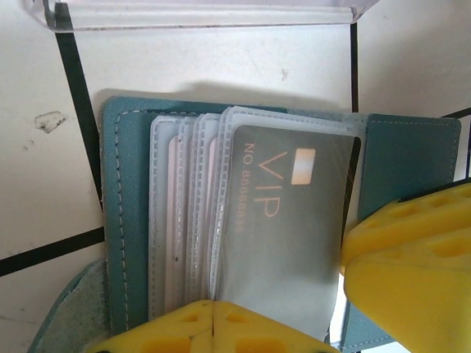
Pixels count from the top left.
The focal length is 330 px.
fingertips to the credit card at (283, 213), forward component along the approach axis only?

About 1.9 centimetres.

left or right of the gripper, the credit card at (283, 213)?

Right.

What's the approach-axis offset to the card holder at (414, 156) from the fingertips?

About 6.3 centimetres.

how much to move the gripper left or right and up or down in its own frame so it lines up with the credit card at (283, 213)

Right 2.2 centimetres and up 2.4 centimetres.

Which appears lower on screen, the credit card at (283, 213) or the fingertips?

The fingertips.

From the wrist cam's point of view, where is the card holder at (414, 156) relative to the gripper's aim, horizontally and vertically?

Right 8.7 centimetres and up 2.7 centimetres.

